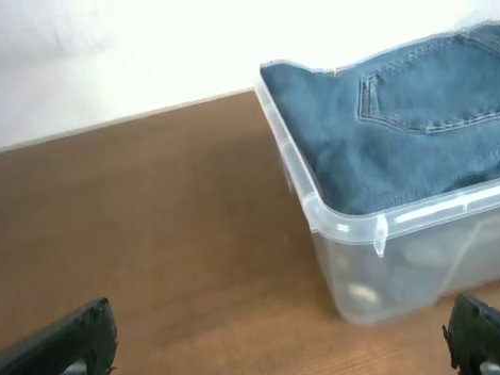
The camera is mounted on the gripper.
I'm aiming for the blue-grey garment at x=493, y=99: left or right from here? Right
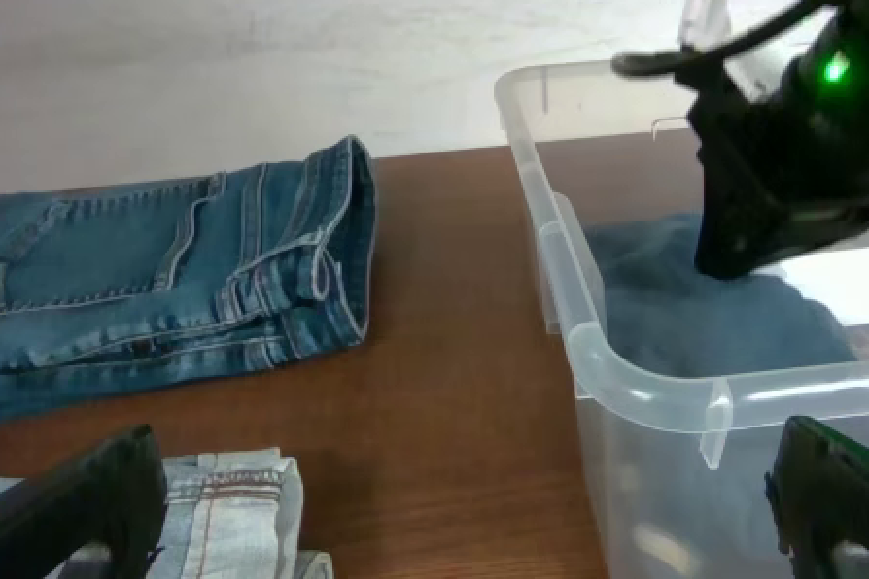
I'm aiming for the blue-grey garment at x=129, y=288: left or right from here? Left
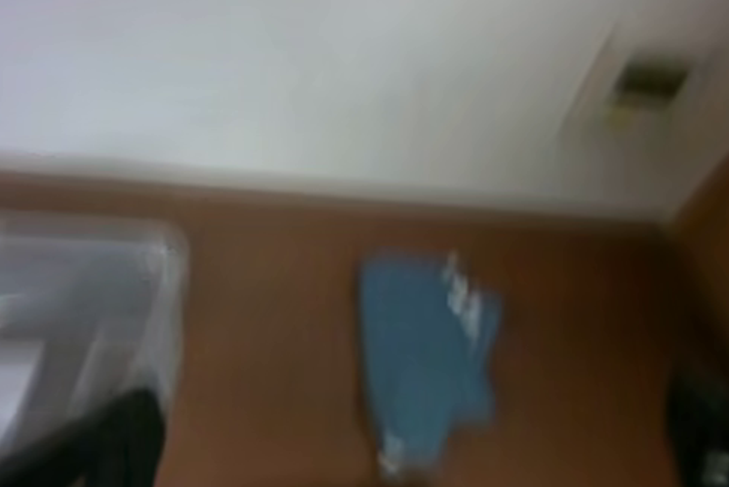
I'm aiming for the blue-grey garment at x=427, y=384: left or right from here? Right
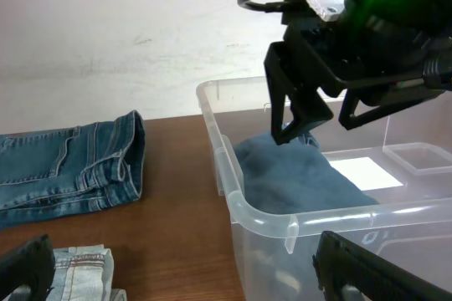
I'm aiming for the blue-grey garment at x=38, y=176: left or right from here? Left
